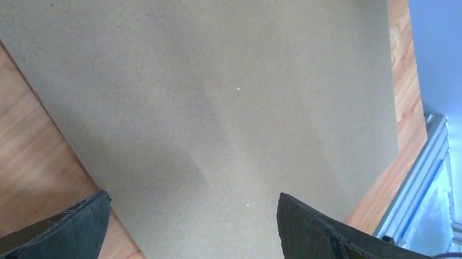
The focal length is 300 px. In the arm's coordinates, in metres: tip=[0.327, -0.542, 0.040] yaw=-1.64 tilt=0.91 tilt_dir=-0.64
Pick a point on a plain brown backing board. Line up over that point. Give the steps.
Plain brown backing board: pixel (217, 96)
Where the gripper would land: (166, 189)
Error right in the image ≈ 0.033 m
Error up in the image ≈ 0.053 m
Image right, in the arm's axes = (cos(yaw), sin(yaw)) = (cos(-1.64), sin(-1.64)) = (-0.069, -0.998)
Image up, in the arm's axes = (-sin(yaw), cos(yaw)) = (0.998, -0.069)
Move = error right × image right + error up × image up = 0.033 × (-0.069, -0.998) + 0.053 × (0.998, -0.069) = (0.051, -0.037) m
Goal = tip + move = (0.327, -0.542) + (0.051, -0.037) = (0.378, -0.579) m
Length of the move = √(0.051² + (-0.037)²) = 0.063 m
Lined up before the move (within 0.02 m)? 0.063 ≥ 0.02, so no
